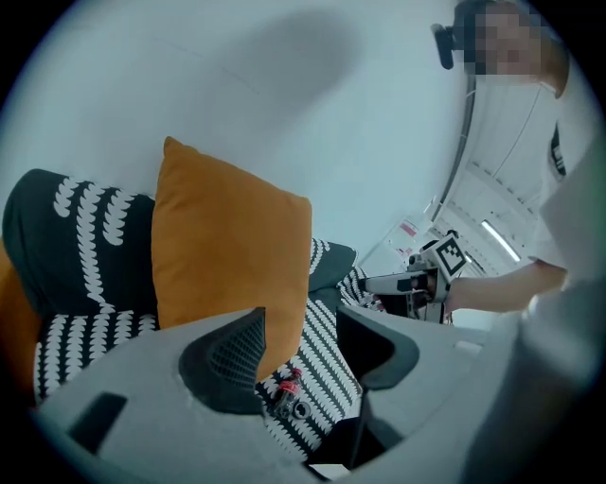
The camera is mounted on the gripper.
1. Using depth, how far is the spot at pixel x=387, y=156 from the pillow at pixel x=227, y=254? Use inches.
about 31 in
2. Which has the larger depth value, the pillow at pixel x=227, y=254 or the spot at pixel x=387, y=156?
the spot at pixel x=387, y=156
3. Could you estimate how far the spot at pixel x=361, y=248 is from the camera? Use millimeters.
about 1185 mm
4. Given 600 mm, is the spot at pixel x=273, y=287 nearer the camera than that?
yes
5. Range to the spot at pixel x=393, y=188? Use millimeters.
about 830 mm
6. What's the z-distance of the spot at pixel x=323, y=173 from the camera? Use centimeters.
about 44 cm
